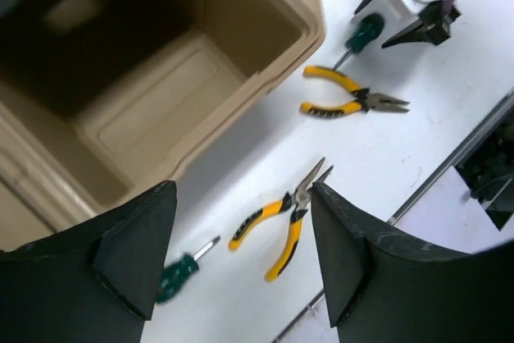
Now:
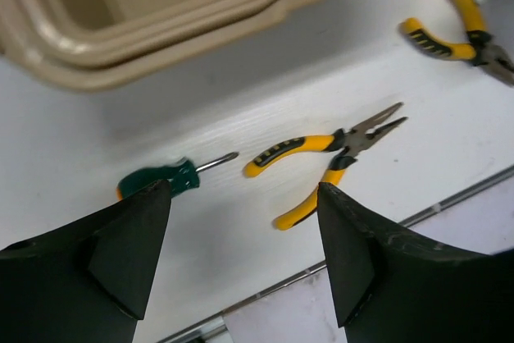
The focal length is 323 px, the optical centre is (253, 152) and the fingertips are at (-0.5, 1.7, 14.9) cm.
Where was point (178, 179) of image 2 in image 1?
[182, 269]
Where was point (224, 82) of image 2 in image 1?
[193, 193]
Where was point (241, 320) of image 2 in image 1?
out of view
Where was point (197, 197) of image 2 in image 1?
[201, 277]
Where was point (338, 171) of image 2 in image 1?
[296, 222]
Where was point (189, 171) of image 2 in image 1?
[189, 261]
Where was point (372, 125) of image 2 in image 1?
[309, 181]
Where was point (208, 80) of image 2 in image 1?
[183, 195]
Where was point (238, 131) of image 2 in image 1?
[215, 221]
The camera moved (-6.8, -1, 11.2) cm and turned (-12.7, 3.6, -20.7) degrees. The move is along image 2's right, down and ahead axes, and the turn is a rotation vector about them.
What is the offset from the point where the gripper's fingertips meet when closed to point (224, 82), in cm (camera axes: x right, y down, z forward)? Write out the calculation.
Match in image 1: (193, 193)
Lens distortion: small
With the camera's turn undone = (193, 193) rotated by (12.7, -3.6, 20.7) degrees = (174, 95)
Parallax in x = 174 - 224 = -50 px
Pixels from centre = 174 - 253 = -79 px
Depth = (focal length * move right - pixels from centre * move ahead) / parallax = (323 * (-6.8) - (-79) * 11.2) / (-50) = (-2196.4 - (-884.8)) / (-50) = -1311.6 / (-50) = 26.2 cm
Right of the camera = (x - centre x) * depth / focal length = (224 - 253) * 26.2 / 323 = -2.4 cm
Down from the camera = (y - centre y) * depth / focal length = (82 - 152) * 26.2 / 323 = -5.7 cm
Offset = (right, down, depth) - fingertips = (-2.4, -5.7, 26.2) - (-0.5, 1.7, 14.9) = (-1.9, -7.4, 11.3) cm
Between the fingers? no
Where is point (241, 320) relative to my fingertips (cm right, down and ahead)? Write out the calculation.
Match in image 1: out of view, so can't triangulate
Depth by eye ~ 30.5 cm
Right of the camera ~ -1.2 cm
Down from the camera ~ 16.0 cm
Offset = (right, down, depth) - fingertips = (-1.2, 16.0, 30.5) - (-0.5, 1.7, 14.9) = (-0.7, 14.3, 15.6) cm
Between the fingers? no
